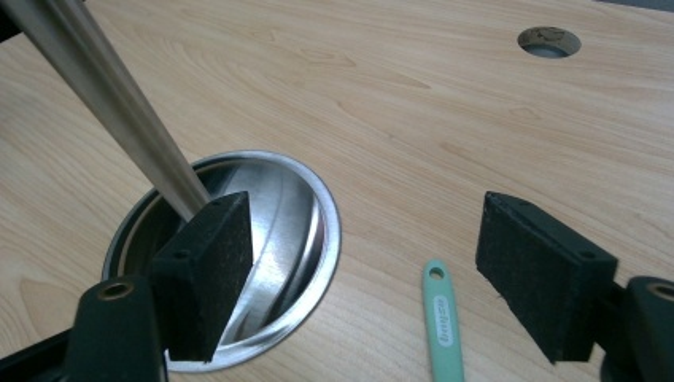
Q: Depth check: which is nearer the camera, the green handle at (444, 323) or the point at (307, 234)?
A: green handle at (444, 323)
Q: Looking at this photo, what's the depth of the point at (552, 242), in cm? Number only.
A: 7.1
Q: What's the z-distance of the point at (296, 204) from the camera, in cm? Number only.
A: 22.0
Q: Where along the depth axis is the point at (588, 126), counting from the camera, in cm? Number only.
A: 23.5
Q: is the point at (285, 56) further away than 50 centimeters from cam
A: no
